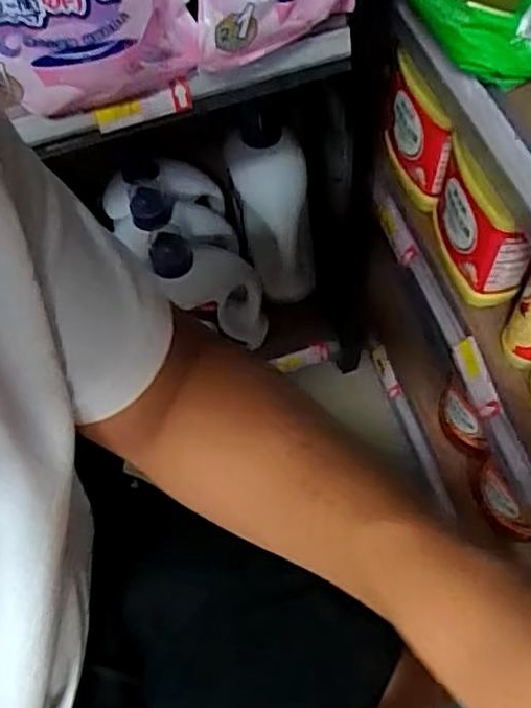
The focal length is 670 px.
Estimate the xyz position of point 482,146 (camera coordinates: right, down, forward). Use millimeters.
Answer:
(209, -201, 664)

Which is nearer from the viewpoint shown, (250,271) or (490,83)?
(490,83)

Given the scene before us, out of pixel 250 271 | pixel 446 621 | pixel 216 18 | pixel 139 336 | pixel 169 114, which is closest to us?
pixel 446 621

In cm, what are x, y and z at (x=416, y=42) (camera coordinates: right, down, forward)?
(15.7, -32.6, 70.9)

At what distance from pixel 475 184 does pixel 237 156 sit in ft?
1.47

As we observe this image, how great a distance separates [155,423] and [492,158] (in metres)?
0.45

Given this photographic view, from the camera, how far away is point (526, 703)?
200mm

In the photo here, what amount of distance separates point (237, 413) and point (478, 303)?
20.54 inches

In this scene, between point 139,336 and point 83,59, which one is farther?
point 83,59

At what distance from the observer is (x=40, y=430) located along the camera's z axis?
0.29 metres

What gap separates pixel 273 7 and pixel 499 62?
193 mm

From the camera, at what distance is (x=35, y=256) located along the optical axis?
10.47 inches

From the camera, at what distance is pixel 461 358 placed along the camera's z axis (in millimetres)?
794

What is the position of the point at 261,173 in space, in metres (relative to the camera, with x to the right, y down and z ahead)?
(-0.007, -0.282, 1.046)

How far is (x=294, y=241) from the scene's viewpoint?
3.611ft

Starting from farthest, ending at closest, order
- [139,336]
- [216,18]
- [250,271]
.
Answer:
1. [250,271]
2. [216,18]
3. [139,336]

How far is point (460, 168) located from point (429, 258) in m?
0.14

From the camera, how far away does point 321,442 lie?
0.989ft

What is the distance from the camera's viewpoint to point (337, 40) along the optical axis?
0.66 metres

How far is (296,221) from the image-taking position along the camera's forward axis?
108.1 cm

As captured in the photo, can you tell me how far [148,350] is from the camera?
0.33 m

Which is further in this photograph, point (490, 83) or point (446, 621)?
point (490, 83)

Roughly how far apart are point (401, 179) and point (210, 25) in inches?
14.45
